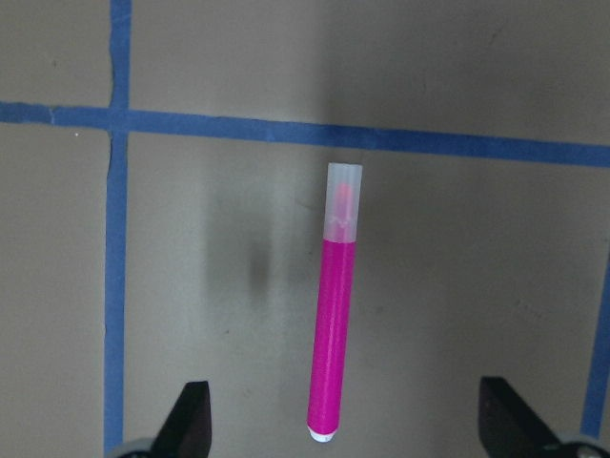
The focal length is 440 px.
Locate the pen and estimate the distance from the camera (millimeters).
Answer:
(335, 343), 210 millimeters

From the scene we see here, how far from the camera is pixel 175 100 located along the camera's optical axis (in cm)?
20.6

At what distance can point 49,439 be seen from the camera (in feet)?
0.76

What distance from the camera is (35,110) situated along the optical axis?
20.7 cm

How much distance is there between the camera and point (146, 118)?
0.21 m

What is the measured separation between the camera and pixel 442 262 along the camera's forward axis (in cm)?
21.4

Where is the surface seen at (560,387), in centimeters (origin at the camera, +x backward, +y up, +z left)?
(-22.1, -7.9, -12.7)

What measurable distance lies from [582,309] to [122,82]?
24.6 cm

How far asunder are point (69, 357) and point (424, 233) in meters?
0.19

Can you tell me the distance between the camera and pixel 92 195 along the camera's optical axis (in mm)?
213

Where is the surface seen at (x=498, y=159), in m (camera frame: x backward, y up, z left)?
(-0.206, 0.033, -0.089)

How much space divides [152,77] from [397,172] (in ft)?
0.40

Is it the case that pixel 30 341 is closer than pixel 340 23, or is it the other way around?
pixel 340 23

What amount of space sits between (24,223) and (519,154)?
239mm

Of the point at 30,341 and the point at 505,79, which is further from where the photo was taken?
the point at 30,341

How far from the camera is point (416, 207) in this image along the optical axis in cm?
21.1

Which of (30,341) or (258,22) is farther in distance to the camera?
(30,341)

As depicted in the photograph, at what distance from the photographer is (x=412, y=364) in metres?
0.22
